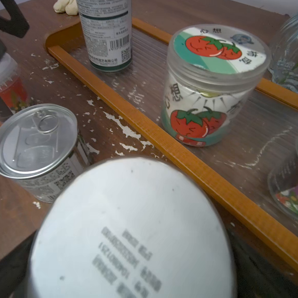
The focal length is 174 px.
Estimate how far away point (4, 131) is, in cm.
15.9
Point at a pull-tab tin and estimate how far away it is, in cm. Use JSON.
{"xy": [33, 146], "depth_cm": 14.9}
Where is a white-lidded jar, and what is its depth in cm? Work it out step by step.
Pixel: (133, 230)
Edge pixels: (40, 227), (224, 227)
Span in the image = 224 - 40 = 184 px
Physical span ~ 7.5 cm
Depth = focal length * physical span / span in the image = 174 * 7.5 / 184 = 7.1 cm
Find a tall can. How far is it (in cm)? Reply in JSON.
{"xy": [105, 29], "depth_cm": 22.4}
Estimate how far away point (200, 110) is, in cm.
15.5
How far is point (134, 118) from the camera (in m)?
0.213
